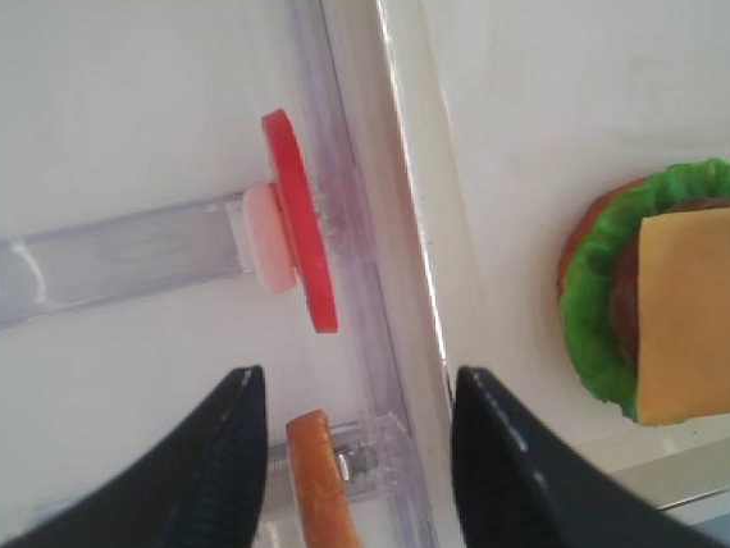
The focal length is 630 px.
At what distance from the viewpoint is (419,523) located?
0.309 meters

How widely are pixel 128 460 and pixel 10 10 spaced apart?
0.616 ft

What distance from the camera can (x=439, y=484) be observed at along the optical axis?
0.306 m

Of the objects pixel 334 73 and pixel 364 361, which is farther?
pixel 364 361

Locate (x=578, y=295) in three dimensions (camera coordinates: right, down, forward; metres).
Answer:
(0.092, 0.009, 0.274)

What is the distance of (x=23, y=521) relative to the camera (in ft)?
0.897

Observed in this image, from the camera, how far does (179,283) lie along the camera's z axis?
26.5 centimetres

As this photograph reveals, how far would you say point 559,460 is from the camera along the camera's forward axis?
8.6 centimetres

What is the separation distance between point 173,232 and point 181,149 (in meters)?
0.034

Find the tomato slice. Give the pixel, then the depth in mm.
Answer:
[301, 232], 183 mm

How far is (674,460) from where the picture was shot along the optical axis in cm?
32.9

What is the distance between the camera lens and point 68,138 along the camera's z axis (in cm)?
24.6

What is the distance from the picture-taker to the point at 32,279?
0.254 m

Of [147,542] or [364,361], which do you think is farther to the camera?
[364,361]

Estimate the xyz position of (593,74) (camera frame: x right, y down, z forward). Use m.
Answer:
(0.102, -0.089, 0.280)

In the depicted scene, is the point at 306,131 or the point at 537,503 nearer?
the point at 537,503

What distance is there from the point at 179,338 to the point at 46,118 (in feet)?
0.337

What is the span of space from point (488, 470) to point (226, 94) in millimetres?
202
